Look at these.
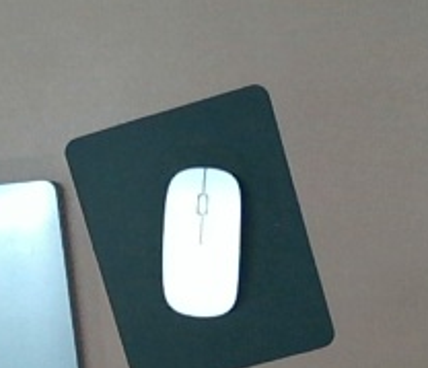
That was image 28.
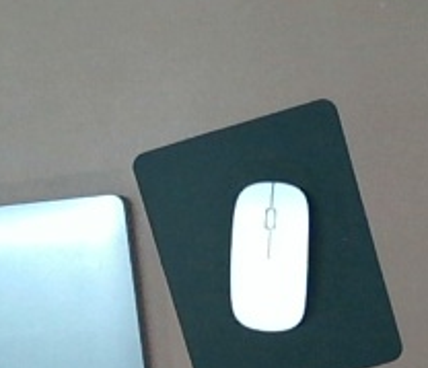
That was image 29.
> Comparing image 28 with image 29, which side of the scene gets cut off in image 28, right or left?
left
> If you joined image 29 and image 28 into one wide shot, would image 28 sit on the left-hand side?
no
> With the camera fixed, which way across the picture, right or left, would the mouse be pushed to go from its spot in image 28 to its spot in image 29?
right
